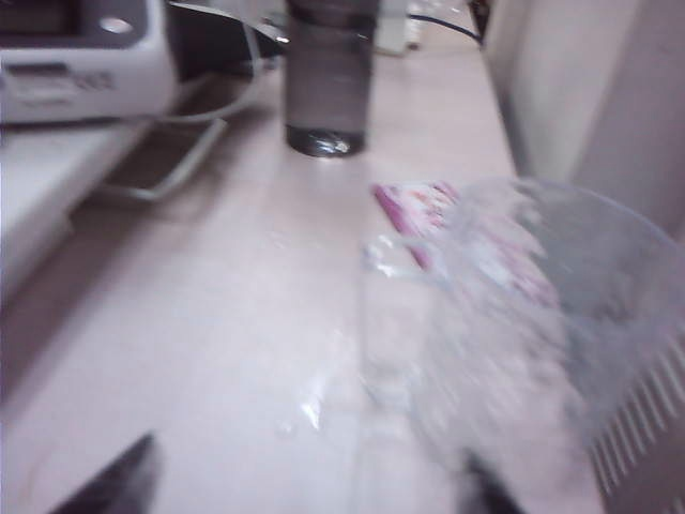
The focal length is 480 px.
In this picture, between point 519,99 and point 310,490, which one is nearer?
point 310,490

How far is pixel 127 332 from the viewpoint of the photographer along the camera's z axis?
237 mm

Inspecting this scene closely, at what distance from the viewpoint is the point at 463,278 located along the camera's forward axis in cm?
15.5

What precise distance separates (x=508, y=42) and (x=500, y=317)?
1.871 ft

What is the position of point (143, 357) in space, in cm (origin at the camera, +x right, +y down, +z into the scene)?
(-9.6, 4.6, 22.6)

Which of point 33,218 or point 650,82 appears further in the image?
point 650,82

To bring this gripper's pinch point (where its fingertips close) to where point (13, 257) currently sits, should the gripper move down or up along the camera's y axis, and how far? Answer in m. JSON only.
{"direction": "up", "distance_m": 0.038}

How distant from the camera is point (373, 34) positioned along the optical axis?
358mm

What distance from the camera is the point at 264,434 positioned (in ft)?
0.667

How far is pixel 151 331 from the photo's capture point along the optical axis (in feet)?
0.783

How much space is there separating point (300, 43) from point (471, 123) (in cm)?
19.7

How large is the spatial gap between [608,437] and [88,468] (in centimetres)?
38.2

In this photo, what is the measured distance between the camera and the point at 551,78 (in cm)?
44.5

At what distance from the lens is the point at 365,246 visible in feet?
1.007

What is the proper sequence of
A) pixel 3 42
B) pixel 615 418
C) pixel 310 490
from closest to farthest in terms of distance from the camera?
pixel 310 490, pixel 3 42, pixel 615 418

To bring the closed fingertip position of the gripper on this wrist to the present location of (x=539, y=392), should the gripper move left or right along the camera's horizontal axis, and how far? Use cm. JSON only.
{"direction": "right", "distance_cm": 7.0}

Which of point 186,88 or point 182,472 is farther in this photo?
point 186,88

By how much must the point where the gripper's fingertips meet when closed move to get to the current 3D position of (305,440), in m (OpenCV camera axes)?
(-0.010, 0.038, 0.108)

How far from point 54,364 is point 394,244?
193mm

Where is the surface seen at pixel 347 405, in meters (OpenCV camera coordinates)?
(-0.002, 0.065, 0.217)

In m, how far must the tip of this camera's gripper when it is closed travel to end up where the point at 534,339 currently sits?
0.082

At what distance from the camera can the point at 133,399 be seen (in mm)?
209

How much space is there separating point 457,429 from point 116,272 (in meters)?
0.196

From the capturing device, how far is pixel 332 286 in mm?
276

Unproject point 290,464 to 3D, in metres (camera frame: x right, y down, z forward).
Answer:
(-0.024, 0.082, 0.195)

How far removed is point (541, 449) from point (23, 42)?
0.958 feet

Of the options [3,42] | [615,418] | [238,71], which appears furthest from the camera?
[238,71]
